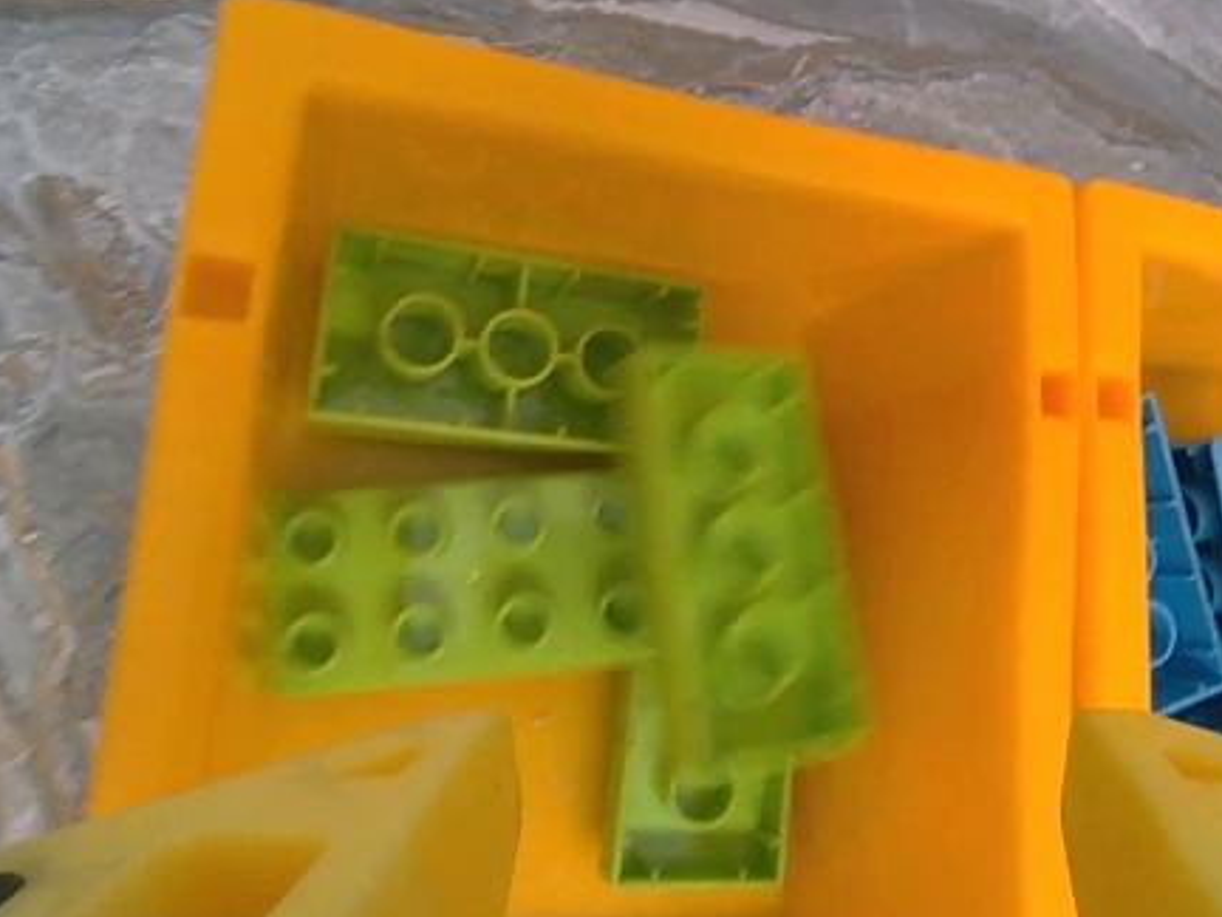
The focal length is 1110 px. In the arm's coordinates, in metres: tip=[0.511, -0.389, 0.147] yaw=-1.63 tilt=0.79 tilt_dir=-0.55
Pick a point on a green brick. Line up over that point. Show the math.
Green brick: pixel (473, 578)
Where the gripper would land: (531, 699)
Error right in the image ≈ -0.010 m
Error up in the image ≈ 0.019 m
Image right, in the arm's axes = (cos(yaw), sin(yaw)) = (cos(-1.63), sin(-1.63)) = (-0.059, -0.998)
Image up, in the arm's axes = (-sin(yaw), cos(yaw)) = (0.998, -0.059)
Move = error right × image right + error up × image up = -0.010 × (-0.059, -0.998) + 0.019 × (0.998, -0.059) = (0.020, 0.009) m
Goal = tip + move = (0.511, -0.389) + (0.020, 0.009) = (0.531, -0.380) m
Length of the move = √(0.020² + 0.009²) = 0.022 m
Lined up to begin with (within 0.02 m)? 0.022 ≥ 0.02, so no
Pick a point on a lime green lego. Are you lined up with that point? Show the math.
Lime green lego: pixel (451, 341)
Where the gripper would land: (531, 699)
Error right in the image ≈ -0.017 m
Error up in the image ≈ 0.057 m
Image right, in the arm's axes = (cos(yaw), sin(yaw)) = (cos(-1.63), sin(-1.63)) = (-0.059, -0.998)
Image up, in the arm's axes = (-sin(yaw), cos(yaw)) = (0.998, -0.059)
Move = error right × image right + error up × image up = -0.017 × (-0.059, -0.998) + 0.057 × (0.998, -0.059) = (0.058, 0.014) m
Goal = tip + move = (0.511, -0.389) + (0.058, 0.014) = (0.569, -0.375) m
Length of the move = √(0.058² + 0.014²) = 0.060 m
Lined up (within 0.02 m)? 0.060 ≥ 0.02, so no
